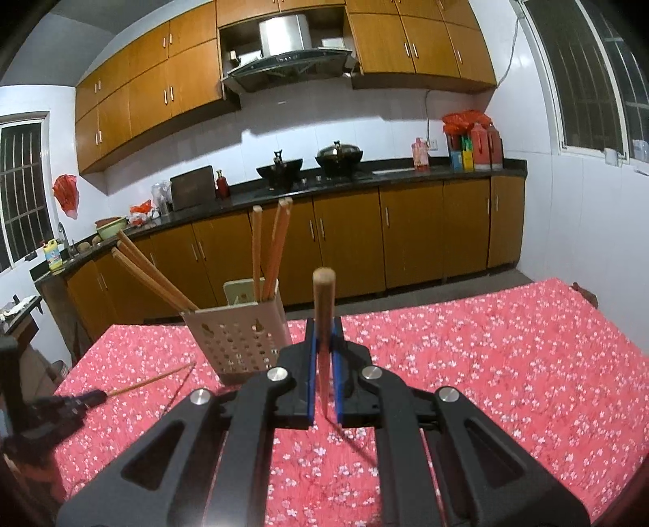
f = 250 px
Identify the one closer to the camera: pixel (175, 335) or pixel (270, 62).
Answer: pixel (175, 335)
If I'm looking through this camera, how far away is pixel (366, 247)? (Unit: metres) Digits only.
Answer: 1.471
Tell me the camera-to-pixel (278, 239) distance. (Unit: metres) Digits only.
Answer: 0.222
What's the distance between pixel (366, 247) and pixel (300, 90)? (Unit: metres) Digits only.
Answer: 1.311
